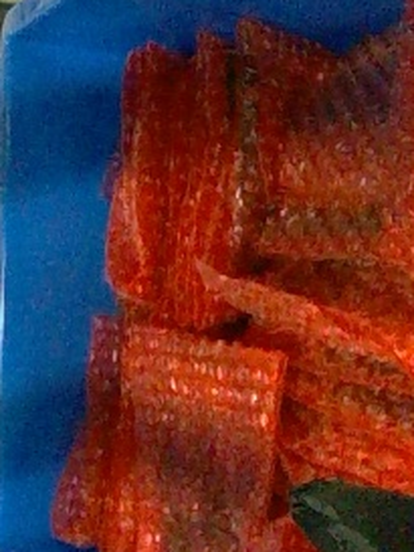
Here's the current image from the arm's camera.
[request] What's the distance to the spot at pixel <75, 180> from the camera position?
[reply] That's 20in.
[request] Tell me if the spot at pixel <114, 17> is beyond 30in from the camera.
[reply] No
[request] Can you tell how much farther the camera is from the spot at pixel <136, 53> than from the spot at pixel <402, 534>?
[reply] 13in, approximately.
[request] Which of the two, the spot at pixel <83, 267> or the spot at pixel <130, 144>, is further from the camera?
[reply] The spot at pixel <83, 267> is more distant.
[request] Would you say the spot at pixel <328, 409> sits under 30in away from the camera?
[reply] Yes
